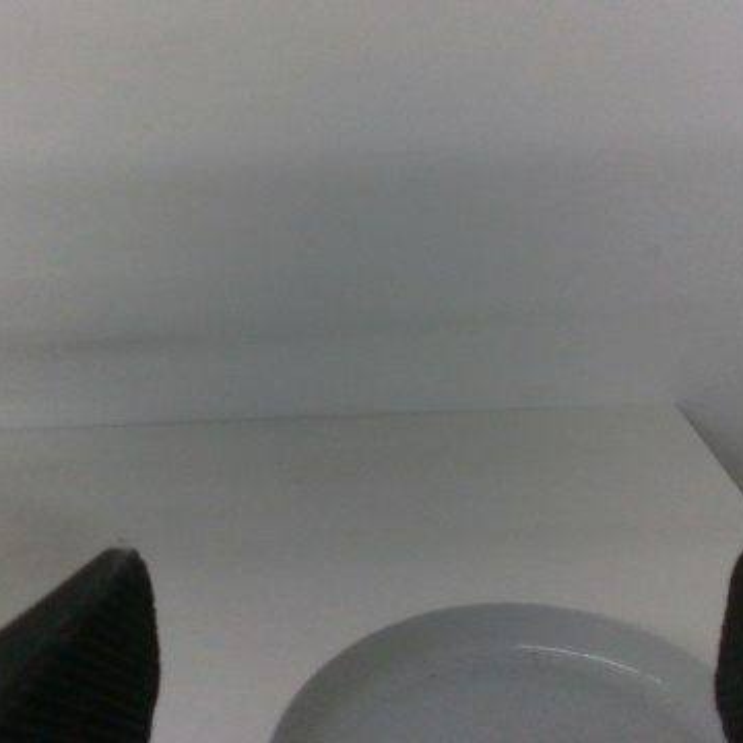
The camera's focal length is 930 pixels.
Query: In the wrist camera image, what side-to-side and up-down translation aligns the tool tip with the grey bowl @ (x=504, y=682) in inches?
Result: The move is 1.7 in to the right and 7.2 in down.
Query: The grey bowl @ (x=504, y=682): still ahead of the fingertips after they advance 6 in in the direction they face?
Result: yes
